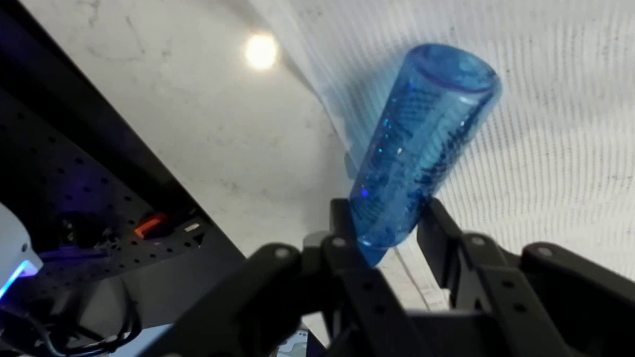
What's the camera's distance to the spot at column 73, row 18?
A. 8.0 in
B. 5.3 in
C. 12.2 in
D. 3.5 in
B
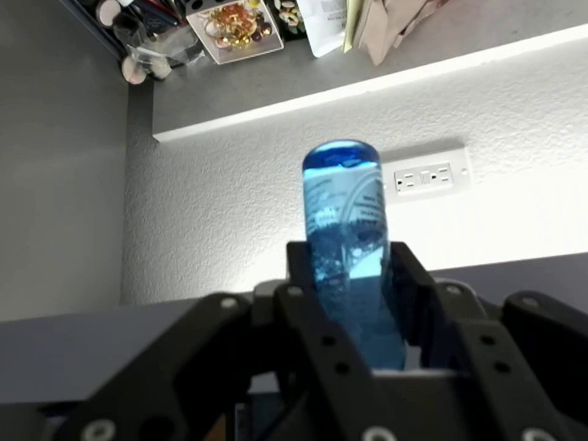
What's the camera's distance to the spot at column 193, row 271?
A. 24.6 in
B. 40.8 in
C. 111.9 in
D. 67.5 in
A
